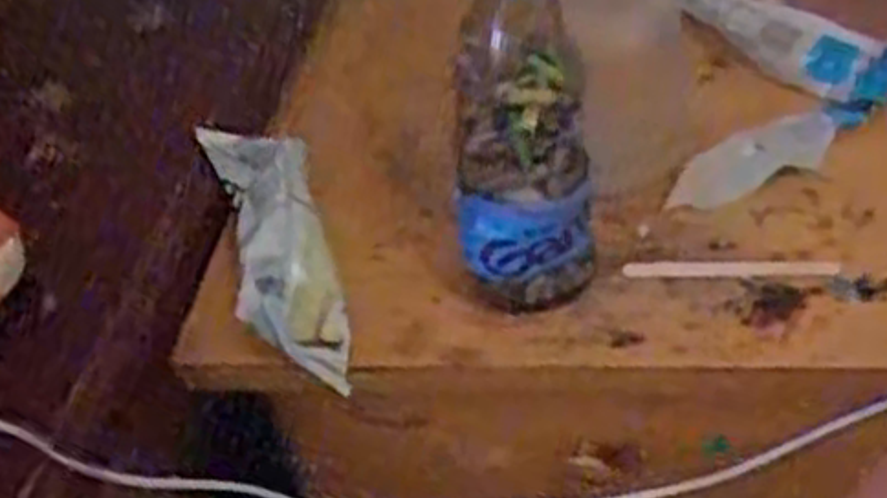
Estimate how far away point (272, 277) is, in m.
0.652
